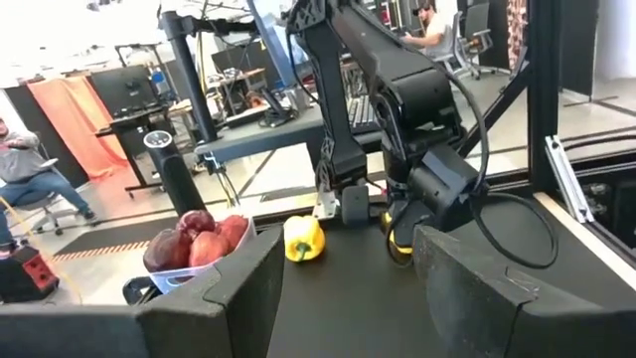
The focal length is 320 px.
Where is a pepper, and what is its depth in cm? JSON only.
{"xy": [303, 230], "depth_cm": 56.4}
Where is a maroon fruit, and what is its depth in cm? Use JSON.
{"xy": [166, 255], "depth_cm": 50.9}
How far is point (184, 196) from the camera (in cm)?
153.2
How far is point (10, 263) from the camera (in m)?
2.240
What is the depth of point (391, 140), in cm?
34.5
